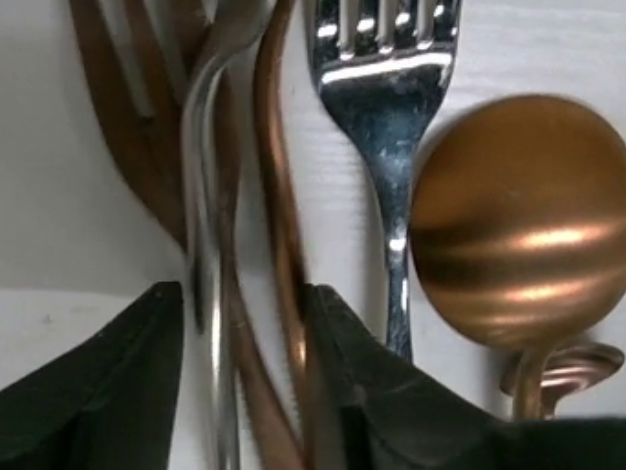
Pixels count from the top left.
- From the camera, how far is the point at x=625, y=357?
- about 17.9 centimeters
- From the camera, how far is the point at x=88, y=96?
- about 12.5 centimeters
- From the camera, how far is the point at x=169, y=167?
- about 13.1 centimeters
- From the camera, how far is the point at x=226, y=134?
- about 13.0 centimeters
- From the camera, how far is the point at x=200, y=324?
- about 15.7 centimeters
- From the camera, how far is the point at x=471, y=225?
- about 15.0 centimeters
